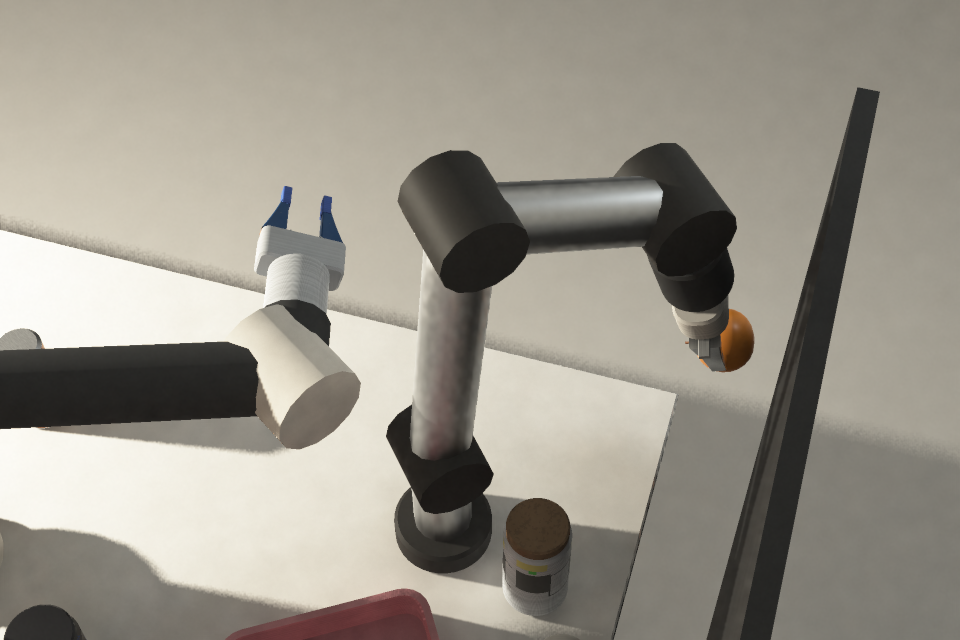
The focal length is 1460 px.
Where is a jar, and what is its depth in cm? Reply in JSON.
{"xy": [536, 556], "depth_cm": 145.8}
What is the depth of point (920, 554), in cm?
259.5
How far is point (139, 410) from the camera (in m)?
1.406
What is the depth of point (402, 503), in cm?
161.1
